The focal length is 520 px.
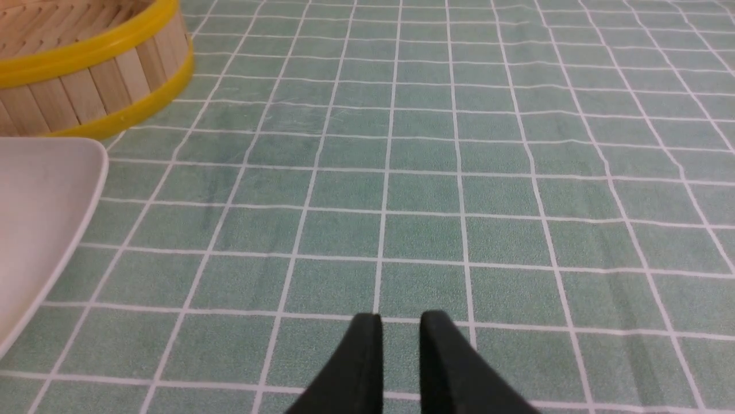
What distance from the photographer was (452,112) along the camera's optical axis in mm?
396

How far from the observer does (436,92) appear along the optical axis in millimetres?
420

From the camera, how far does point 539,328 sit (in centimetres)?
25.3

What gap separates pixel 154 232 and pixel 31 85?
13.2 cm

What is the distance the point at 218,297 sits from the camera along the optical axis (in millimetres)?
271

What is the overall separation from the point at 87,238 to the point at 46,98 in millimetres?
109

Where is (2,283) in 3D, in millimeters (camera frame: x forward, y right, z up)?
(270, -195, -35)

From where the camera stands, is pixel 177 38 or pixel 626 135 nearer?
pixel 626 135

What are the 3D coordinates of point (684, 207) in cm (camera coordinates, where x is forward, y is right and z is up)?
(31.2, 18.2, 0.6)

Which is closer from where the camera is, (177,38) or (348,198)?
(348,198)

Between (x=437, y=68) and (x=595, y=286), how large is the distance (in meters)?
0.250

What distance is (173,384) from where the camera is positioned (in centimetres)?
23.5

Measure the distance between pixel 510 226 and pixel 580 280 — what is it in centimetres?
5.0

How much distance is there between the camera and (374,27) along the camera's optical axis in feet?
1.682

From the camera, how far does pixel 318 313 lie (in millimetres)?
262

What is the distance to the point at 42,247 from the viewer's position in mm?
289

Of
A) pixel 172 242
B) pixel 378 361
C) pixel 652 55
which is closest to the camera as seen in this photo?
pixel 378 361

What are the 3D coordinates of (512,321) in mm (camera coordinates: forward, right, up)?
(256, 66, -52)

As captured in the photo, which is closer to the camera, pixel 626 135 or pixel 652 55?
pixel 626 135

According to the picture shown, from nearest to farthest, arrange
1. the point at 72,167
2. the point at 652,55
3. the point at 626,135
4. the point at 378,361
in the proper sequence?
1. the point at 378,361
2. the point at 72,167
3. the point at 626,135
4. the point at 652,55

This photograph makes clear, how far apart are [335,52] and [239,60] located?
0.086m

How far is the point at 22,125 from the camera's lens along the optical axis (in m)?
0.346

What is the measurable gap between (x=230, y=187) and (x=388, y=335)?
15.2 cm
